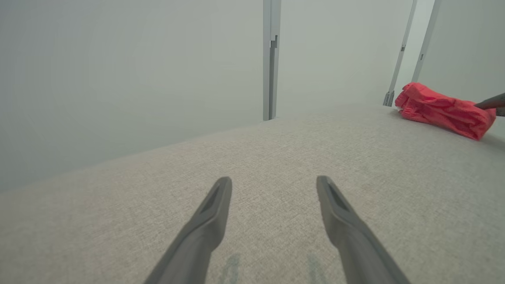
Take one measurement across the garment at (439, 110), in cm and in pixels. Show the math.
Physical size ≈ 14.9 cm
Opposite edges: (398, 96), (489, 127)
Apparent size = √((489 − 398)² + (127 − 96)²) = 96 px
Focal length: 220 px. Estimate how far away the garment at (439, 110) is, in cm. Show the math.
Distance from the camera = focal length × physical size / apparent size = 220 × 14.9 / 96 = 34.1 cm
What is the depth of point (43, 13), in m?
0.33
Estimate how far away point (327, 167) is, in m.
0.22
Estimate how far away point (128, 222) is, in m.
0.15
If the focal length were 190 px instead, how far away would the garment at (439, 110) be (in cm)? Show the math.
Distance from the camera = focal length × physical size / apparent size = 190 × 14.9 / 96 = 29.5 cm
